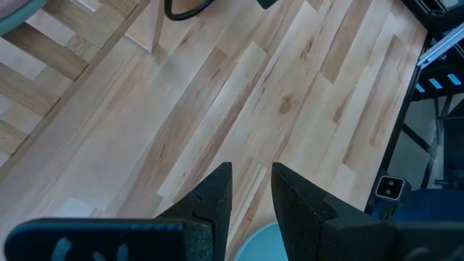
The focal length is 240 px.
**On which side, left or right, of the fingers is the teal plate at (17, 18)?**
left

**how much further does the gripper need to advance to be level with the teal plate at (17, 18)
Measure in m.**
0.031

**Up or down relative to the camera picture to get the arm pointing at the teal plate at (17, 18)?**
up

